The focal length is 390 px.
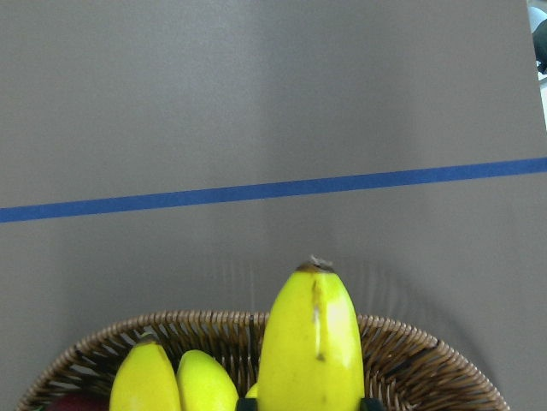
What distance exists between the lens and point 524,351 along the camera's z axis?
0.880 ft

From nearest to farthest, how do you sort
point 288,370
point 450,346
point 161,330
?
point 288,370 < point 161,330 < point 450,346

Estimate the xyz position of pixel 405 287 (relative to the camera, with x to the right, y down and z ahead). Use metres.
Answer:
(0.091, 0.057, 0.272)

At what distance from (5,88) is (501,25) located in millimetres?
364

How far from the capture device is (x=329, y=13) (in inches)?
11.32

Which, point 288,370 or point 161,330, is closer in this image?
point 288,370

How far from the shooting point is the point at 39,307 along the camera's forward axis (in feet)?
0.895

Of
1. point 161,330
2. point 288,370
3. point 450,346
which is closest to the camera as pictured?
point 288,370

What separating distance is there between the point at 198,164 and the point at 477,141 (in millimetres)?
199

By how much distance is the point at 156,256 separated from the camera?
275 millimetres

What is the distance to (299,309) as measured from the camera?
149 millimetres

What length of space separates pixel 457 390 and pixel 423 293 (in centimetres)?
6.2

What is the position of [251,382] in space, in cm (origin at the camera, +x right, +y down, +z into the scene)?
(-1.4, 11.5, 25.5)

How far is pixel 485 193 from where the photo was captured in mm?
277

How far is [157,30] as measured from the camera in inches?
11.31

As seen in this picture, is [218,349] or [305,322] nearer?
[305,322]

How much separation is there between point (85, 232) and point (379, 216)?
0.206 meters

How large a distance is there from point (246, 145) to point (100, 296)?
0.146 m

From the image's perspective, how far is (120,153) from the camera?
0.281 meters

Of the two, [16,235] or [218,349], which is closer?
[218,349]

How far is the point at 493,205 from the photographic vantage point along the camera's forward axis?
10.89 inches

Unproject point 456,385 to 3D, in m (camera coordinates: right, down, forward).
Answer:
(0.108, 0.107, 0.232)

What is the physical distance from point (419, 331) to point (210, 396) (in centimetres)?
12.1
